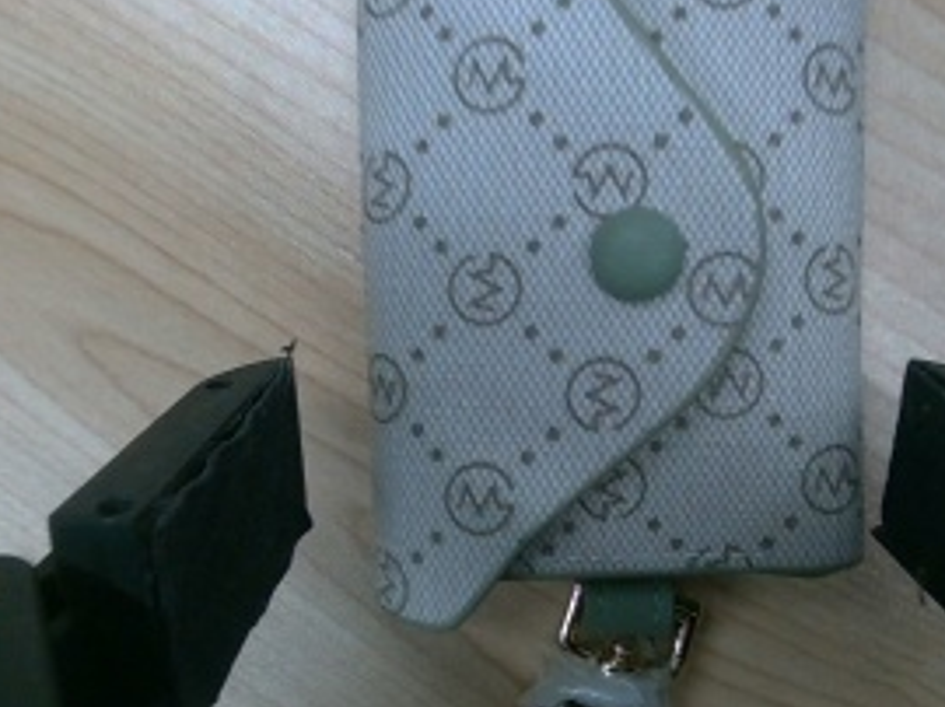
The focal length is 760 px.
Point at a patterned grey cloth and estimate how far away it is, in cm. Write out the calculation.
Pixel: (607, 71)
Opposite edges: (369, 278), (855, 278)
Span in the image = 855 − 369 = 486 px
Physical span ≈ 5.9 cm
Depth = focal length × physical span ÷ span in the image = 760 × 5.9 ÷ 486 = 9.2 cm
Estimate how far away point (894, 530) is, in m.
0.090
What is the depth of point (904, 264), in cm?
11.0
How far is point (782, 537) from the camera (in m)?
0.093
